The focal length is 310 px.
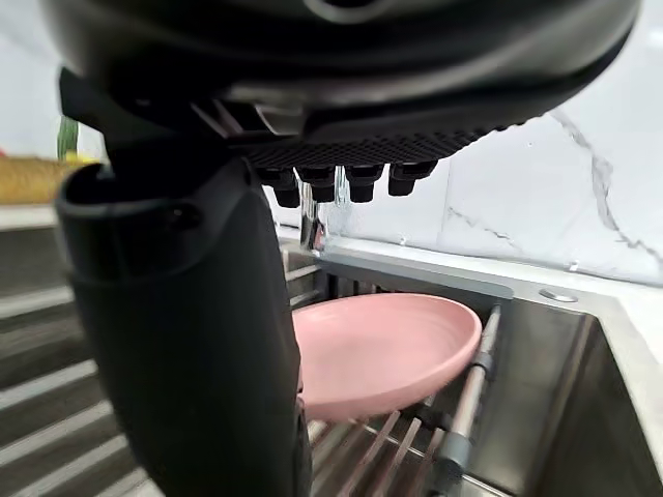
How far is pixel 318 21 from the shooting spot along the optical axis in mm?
40

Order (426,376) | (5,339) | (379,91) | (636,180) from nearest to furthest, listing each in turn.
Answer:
(379,91) < (426,376) < (5,339) < (636,180)

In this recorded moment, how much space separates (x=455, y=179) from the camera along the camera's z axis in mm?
434

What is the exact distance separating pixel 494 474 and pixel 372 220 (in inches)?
14.00

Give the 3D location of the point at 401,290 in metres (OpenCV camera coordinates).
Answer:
(0.070, 0.041, 0.339)

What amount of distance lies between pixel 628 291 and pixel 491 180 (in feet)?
0.639

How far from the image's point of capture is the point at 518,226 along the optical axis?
403 mm

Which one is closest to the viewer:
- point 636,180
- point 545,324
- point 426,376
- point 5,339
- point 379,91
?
point 379,91

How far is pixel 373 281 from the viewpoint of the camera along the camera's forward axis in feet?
1.172

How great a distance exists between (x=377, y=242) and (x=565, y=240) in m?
0.250

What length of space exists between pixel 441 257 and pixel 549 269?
0.130 meters

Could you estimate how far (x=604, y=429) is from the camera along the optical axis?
0.599 feet

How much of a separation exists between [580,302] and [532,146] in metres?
0.211

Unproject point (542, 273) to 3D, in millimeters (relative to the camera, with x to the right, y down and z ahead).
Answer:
(251, 26, 381)

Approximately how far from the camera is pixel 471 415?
0.153 metres

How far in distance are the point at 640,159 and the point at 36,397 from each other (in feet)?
1.948

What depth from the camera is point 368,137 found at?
6.6cm

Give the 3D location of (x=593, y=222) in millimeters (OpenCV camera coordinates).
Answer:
(298, -36, 362)

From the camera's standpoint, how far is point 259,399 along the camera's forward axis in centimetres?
5.6

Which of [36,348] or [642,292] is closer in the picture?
[36,348]

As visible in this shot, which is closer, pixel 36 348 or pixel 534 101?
pixel 534 101

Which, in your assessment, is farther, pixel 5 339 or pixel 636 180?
pixel 636 180

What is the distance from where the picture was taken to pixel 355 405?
0.518 feet
